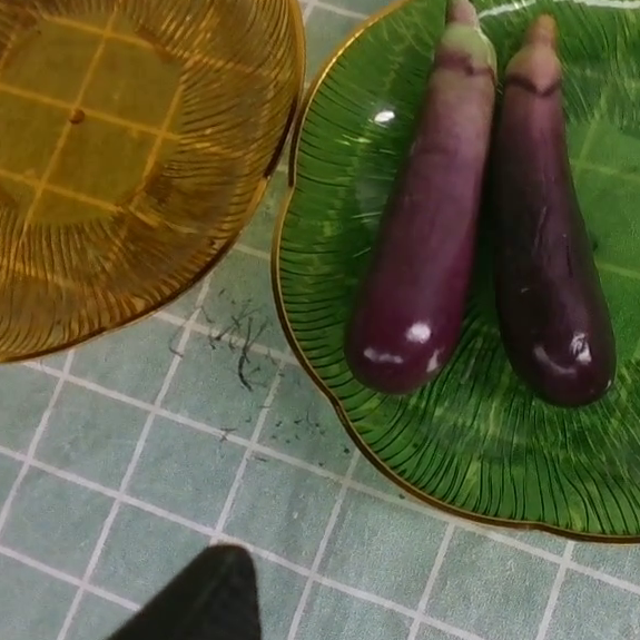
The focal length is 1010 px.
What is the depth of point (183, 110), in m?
0.47
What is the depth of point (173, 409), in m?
0.44
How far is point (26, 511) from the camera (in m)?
0.45
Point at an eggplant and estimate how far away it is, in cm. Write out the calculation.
Position in the image: (406, 320)
Edge pixels: (385, 393), (490, 42)
Span in pixels = sqrt((490 - 385)^2 + (393 - 42)^2) = 366 px
Real span ≈ 15.1 cm
Depth = focal length * real span / span in pixels = 1010 * 15.1 / 366 = 41.7 cm
